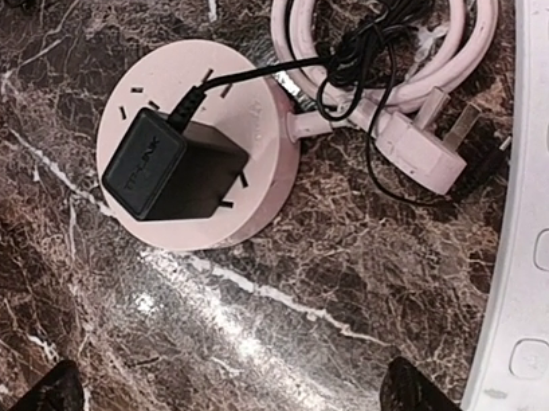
how far do my fingers have to go to hit the plug near (428, 159), each way right 7 centimeters, up 2 centimeters, forward 8 centimeters
pointing line of jaws within 1.2 centimeters of the black adapter near (167, 175) no
How far is it, along the gripper's heading, from the fingertips to the black adapter near (167, 175)? 7 centimeters
